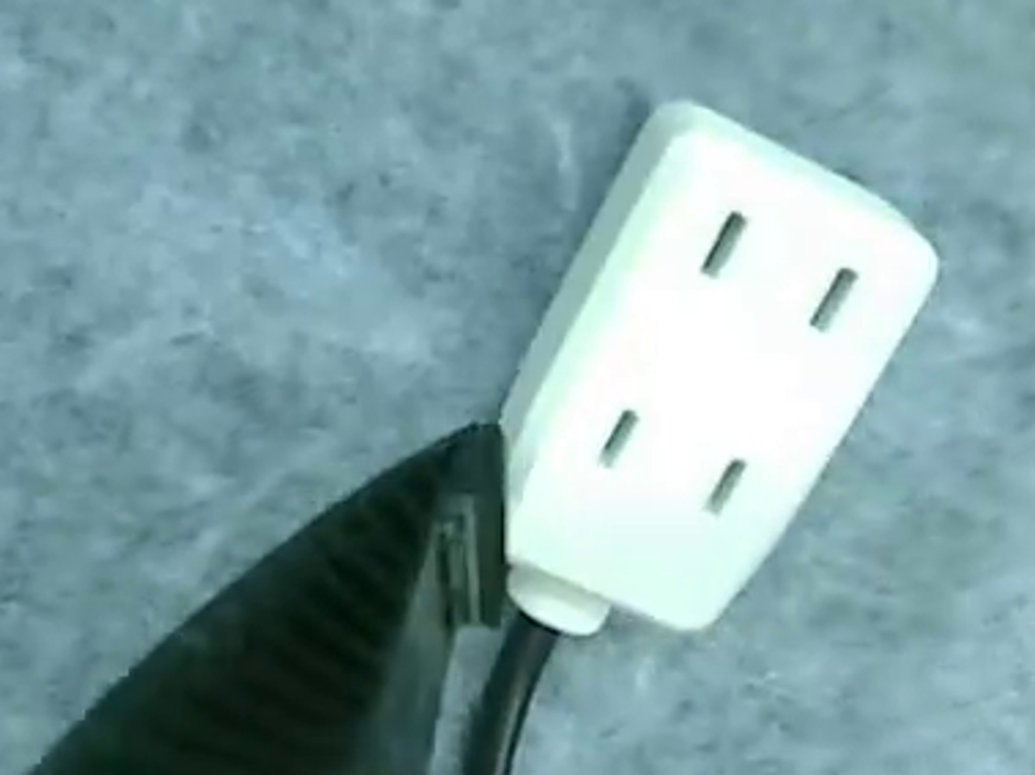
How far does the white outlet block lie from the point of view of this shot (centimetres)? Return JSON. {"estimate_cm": 11.9}
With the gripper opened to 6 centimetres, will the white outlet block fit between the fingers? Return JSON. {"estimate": true}
